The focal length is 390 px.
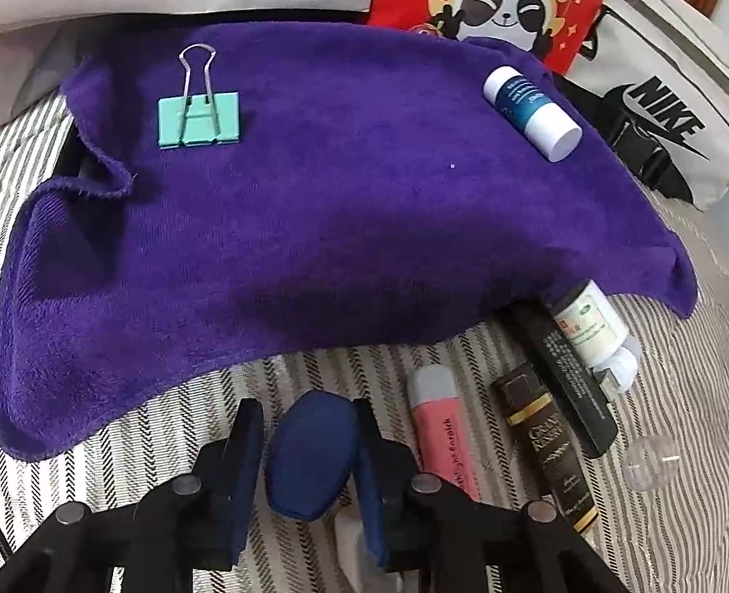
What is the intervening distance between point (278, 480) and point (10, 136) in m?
0.27

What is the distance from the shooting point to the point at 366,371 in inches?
5.51

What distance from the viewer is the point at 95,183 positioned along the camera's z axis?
0.12m

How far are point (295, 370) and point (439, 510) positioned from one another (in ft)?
0.26

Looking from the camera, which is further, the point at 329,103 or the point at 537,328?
the point at 329,103

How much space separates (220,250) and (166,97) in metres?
0.12

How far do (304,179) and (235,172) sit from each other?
0.109 ft

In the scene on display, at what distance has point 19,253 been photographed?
0.314ft

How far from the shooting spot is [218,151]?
0.570 ft

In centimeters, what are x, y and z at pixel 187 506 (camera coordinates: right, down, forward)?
(-3.4, 4.2, 6.4)

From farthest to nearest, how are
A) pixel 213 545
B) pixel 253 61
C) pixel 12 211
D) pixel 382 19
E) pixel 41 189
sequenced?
pixel 382 19 > pixel 253 61 > pixel 12 211 > pixel 41 189 > pixel 213 545

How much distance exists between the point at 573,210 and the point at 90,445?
0.923 ft

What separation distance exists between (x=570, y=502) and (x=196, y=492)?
5.37 inches

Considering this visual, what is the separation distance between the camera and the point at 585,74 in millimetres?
312

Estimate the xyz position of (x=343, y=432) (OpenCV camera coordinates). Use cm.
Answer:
(-0.5, 3.4, 9.4)

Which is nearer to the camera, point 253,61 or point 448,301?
point 448,301

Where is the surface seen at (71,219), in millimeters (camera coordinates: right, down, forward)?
(-105, -30, 110)

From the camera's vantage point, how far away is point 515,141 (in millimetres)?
245

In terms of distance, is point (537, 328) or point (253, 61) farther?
point (253, 61)

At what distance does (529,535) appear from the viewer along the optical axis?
0.06 meters

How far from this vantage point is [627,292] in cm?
20.2

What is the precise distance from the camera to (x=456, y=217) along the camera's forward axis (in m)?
0.19

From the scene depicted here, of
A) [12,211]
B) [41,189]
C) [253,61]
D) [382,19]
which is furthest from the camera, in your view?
[382,19]
